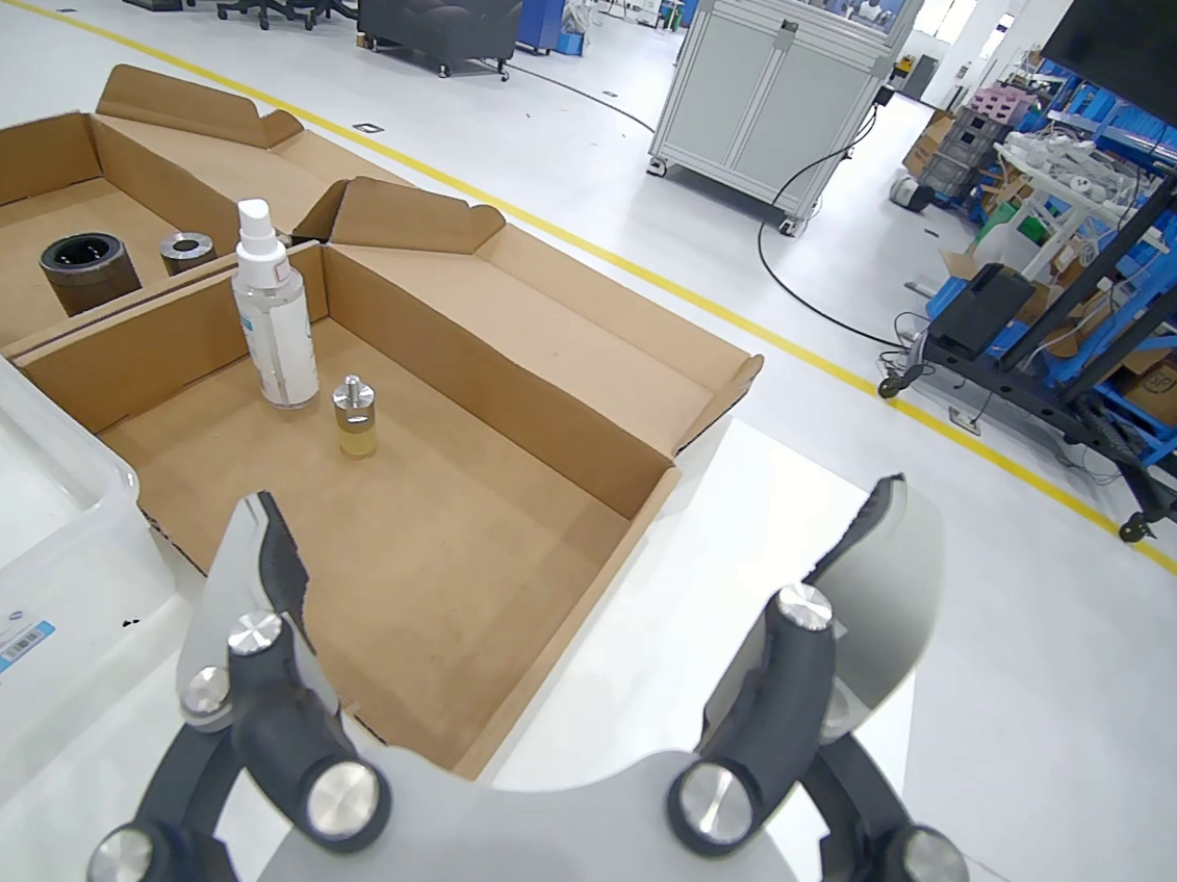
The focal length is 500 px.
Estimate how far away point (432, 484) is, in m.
0.347
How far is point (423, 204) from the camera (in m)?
0.457
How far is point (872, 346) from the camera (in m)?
1.982
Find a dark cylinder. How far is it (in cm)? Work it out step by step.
Position in the image: (91, 268)
Edge pixels: (51, 284), (126, 252)
Span in the image = √((126 - 51)² + (284 - 252)²) = 82 px
Real span ≈ 5.1 cm
Depth = focal length · real span / span in the image = 500 · 5.1 / 82 = 31.1 cm
